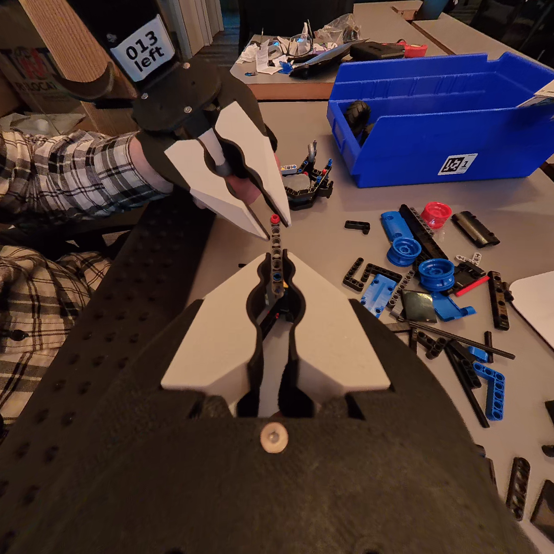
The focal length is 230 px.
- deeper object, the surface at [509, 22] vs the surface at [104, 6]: The surface at [509, 22].
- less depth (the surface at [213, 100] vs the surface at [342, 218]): The surface at [213, 100].
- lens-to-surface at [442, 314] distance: 23 cm.
